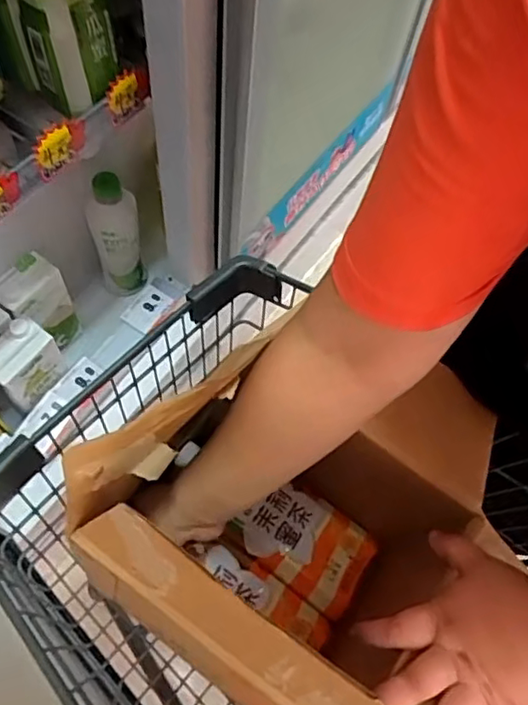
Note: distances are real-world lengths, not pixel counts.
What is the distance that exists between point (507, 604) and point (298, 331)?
208 mm

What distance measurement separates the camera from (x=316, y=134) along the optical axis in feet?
2.991

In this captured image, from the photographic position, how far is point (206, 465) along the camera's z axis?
0.432 meters

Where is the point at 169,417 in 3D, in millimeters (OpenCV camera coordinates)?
(-57, 38, 354)

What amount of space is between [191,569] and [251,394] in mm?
114

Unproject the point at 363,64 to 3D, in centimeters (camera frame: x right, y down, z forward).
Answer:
(16.0, -46.4, 92.3)

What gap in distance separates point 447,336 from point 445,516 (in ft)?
0.994

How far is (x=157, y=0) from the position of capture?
0.589 m

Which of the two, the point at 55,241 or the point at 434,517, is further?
the point at 55,241

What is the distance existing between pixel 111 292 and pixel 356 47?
0.561 metres

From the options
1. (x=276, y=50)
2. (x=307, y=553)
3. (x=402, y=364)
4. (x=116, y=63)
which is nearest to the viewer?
(x=402, y=364)

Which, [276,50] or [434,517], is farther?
[276,50]

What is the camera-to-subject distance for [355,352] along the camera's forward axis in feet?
1.135

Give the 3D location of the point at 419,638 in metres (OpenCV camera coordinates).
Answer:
(0.099, 0.182, 0.391)

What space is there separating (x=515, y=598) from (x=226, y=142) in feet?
1.849

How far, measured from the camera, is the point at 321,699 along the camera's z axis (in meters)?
0.332

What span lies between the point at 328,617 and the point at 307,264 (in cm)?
84.4

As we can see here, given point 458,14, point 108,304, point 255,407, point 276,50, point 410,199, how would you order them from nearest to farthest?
point 458,14
point 410,199
point 255,407
point 276,50
point 108,304

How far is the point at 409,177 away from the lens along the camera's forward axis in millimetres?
270

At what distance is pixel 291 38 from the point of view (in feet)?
2.315

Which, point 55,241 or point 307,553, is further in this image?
point 55,241

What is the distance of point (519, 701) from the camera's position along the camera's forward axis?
36.5cm

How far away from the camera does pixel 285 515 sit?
56.3 centimetres
